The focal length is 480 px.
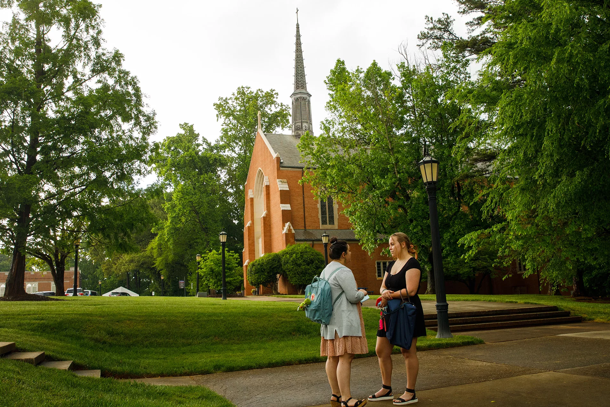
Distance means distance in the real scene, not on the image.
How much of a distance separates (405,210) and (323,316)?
20830 millimetres

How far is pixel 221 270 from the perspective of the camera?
36481mm

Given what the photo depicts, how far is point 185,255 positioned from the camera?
48.0 meters

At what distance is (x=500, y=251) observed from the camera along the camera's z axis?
708 inches

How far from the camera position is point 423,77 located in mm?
25014

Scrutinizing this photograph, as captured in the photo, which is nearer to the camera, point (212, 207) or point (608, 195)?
point (608, 195)

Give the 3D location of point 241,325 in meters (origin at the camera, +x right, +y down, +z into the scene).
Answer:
(-1.56, 3.03, 11.94)

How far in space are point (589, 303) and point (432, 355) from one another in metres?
13.7

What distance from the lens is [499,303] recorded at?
58.2 ft

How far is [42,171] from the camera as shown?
56.4 ft

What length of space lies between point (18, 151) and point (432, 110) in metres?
18.6

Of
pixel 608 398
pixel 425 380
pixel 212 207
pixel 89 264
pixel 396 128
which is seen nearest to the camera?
pixel 608 398

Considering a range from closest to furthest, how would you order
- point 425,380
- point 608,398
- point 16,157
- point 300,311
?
point 608,398 → point 425,380 → point 300,311 → point 16,157

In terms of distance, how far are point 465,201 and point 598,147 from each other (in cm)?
1098

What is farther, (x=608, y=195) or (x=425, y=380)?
(x=608, y=195)

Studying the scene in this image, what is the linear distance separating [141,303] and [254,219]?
80.7 ft

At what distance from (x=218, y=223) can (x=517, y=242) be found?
33374 mm

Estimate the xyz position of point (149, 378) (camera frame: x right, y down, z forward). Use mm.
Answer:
(-2471, 2774, 7689)

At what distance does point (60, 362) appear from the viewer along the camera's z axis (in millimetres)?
7109

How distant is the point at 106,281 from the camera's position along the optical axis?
73.5m

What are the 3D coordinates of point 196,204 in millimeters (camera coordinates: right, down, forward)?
(-10007, 93, 44757)

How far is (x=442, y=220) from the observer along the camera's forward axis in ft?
80.3

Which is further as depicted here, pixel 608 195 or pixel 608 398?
pixel 608 195
